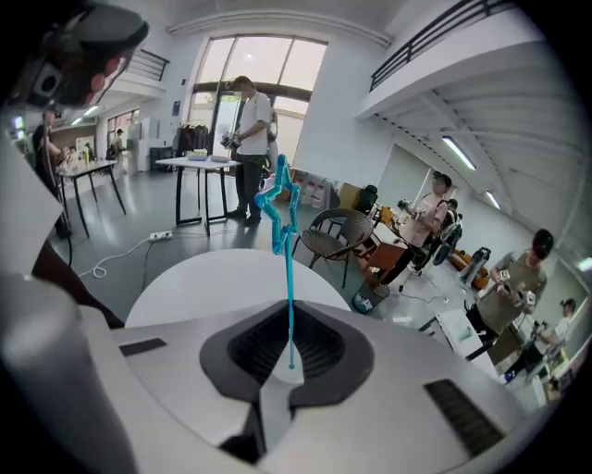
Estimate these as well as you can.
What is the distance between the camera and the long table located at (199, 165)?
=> 1.04 meters
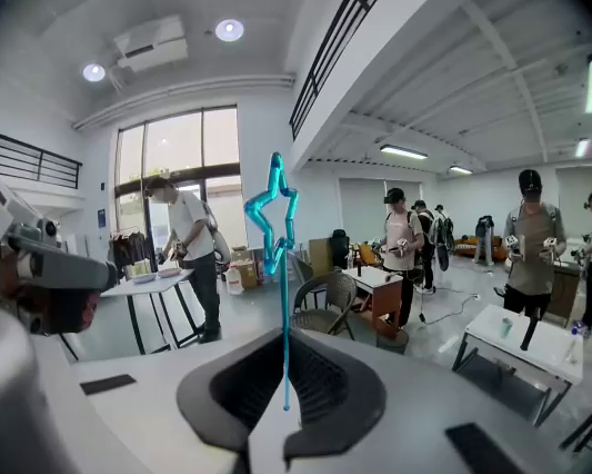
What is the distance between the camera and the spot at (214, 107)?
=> 3.54 meters
